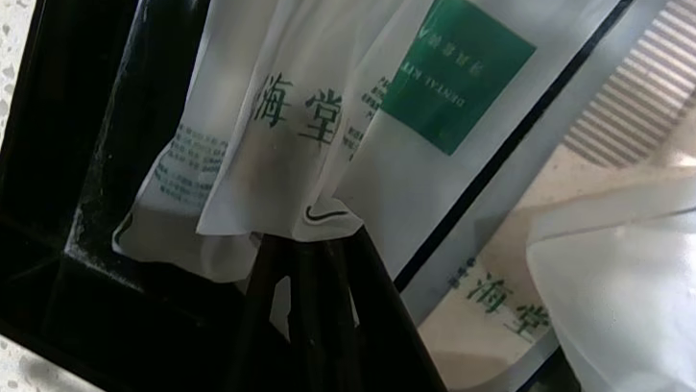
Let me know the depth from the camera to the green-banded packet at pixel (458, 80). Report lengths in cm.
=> about 14.2 cm
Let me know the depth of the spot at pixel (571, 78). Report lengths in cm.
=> about 14.8 cm
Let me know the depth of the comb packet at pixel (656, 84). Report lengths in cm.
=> about 14.5 cm
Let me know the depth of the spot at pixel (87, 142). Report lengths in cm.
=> about 16.5 cm
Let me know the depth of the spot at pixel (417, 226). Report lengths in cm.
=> about 15.1 cm
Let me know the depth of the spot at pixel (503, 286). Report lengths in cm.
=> about 15.7 cm
